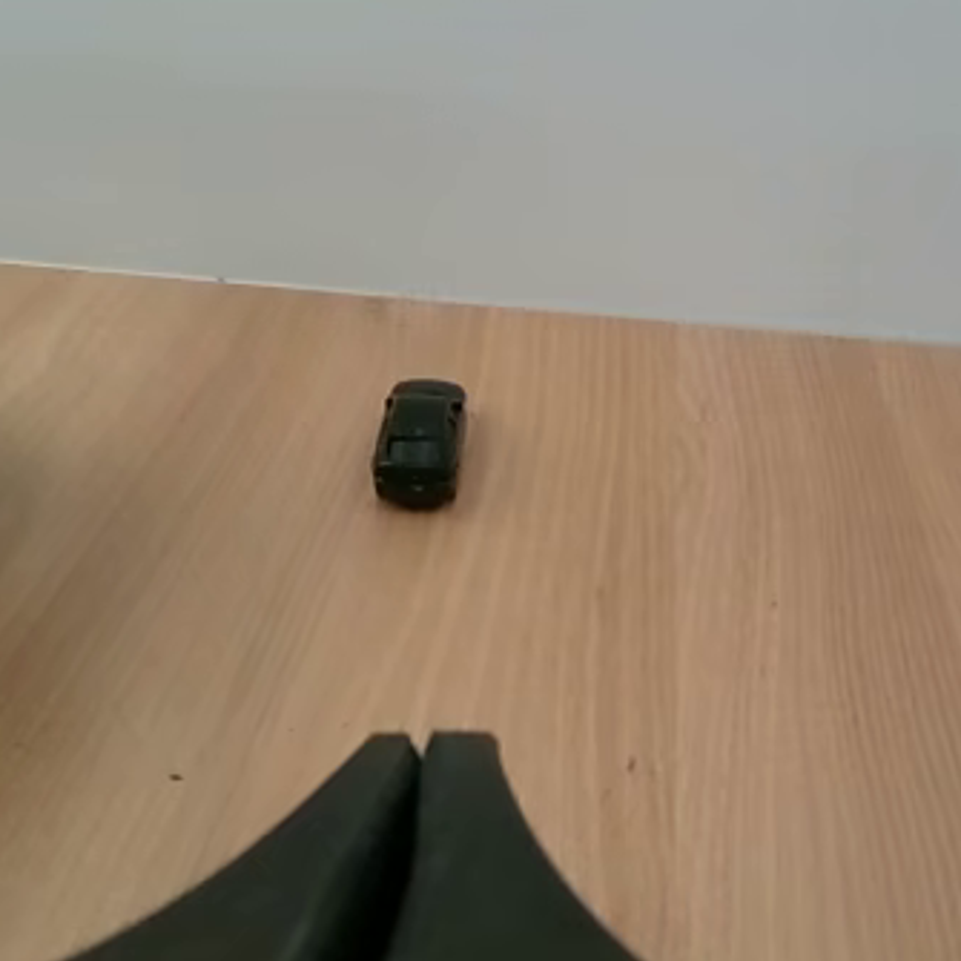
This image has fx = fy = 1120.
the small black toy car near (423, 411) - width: 0.027 m.
